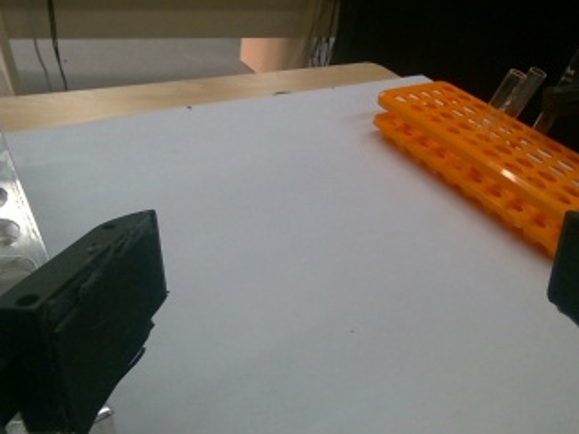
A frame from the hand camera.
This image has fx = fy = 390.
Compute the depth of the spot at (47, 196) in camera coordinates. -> 274 mm
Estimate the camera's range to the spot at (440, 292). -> 269 mm
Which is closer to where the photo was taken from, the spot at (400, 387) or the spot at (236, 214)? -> the spot at (400, 387)
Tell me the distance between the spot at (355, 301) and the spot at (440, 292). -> 66 mm
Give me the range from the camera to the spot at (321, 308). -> 242 mm
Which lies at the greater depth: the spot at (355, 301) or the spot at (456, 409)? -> the spot at (355, 301)
